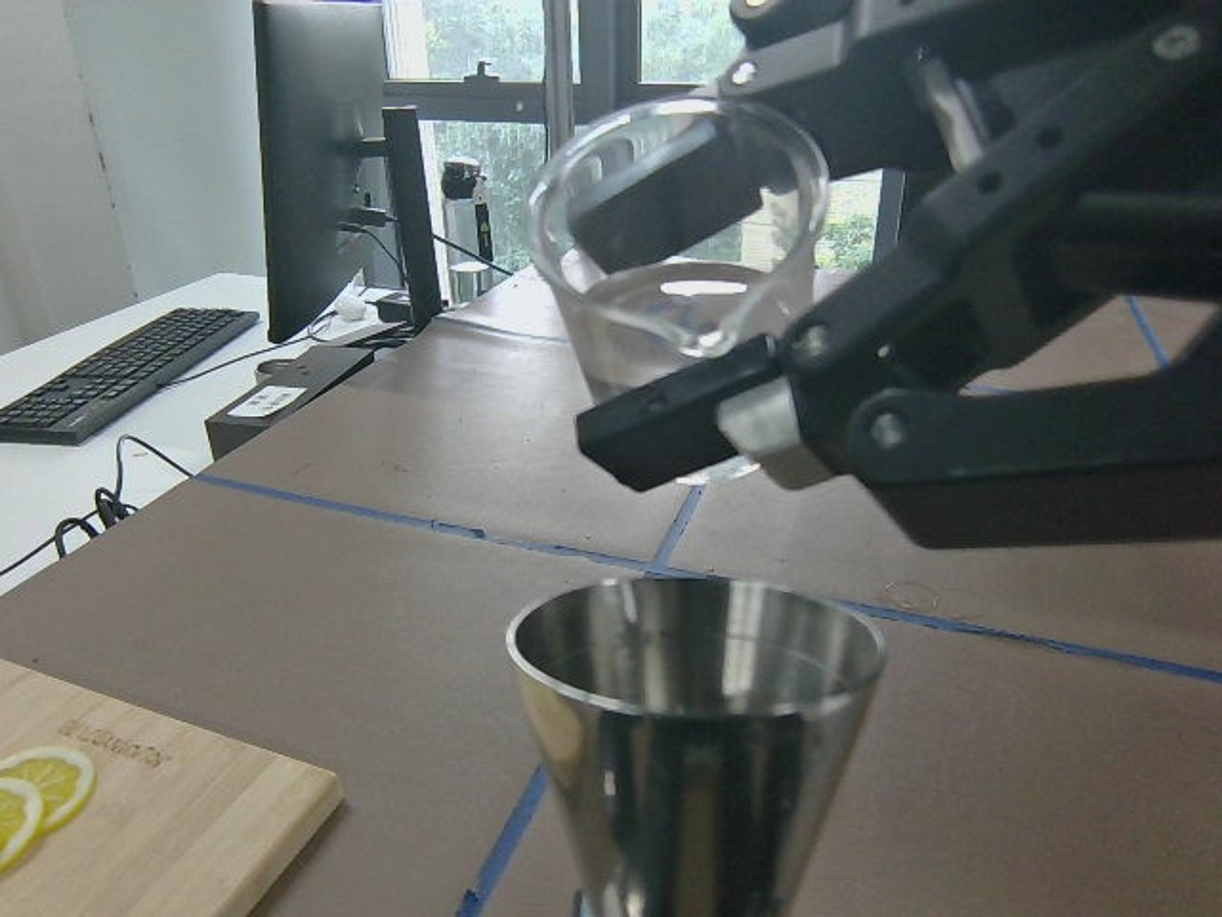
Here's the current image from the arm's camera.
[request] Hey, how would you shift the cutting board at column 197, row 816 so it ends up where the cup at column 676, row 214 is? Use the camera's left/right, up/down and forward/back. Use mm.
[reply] 202 millimeters right, 208 millimeters up and 239 millimeters back
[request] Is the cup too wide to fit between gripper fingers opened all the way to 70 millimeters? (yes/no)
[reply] no
